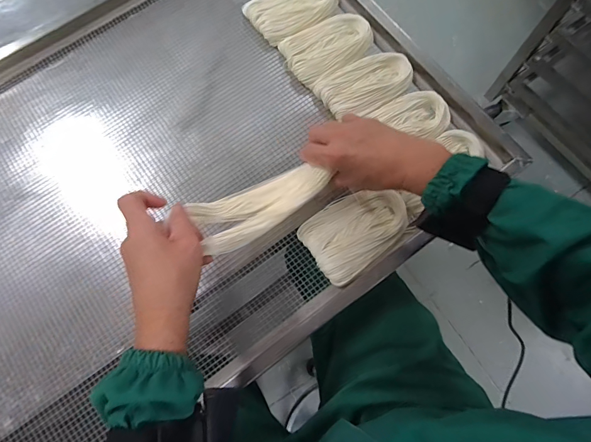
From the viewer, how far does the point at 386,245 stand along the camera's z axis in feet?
1.553

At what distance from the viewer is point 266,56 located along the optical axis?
1.837 ft

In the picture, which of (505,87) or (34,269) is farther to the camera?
(505,87)

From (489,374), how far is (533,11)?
1383 mm

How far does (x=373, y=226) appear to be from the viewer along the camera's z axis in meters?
0.474

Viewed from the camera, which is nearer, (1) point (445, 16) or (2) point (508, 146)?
(2) point (508, 146)

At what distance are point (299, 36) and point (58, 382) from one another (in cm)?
56.2

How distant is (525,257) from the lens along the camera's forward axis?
1.108 feet

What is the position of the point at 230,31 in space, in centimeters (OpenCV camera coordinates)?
(-9.9, -29.1, 56.9)

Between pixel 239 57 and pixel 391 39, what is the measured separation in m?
0.228

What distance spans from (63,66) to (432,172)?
0.571 meters

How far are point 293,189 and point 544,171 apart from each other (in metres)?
1.213

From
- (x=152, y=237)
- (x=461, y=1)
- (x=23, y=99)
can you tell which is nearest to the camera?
(x=152, y=237)

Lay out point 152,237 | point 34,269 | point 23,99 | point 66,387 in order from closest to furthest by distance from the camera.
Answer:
point 152,237
point 66,387
point 34,269
point 23,99

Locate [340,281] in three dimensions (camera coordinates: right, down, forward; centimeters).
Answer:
(5.6, 7.5, 46.2)

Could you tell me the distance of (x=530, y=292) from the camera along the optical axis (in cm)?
34.8

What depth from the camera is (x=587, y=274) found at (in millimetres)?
312

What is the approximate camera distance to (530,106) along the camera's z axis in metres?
1.073

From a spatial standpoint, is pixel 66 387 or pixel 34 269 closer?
pixel 66 387

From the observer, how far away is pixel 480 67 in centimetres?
152.1

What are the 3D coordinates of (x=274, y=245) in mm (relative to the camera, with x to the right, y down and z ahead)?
(-27, 32, 483)

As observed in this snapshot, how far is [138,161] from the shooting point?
525mm

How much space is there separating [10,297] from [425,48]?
1723mm
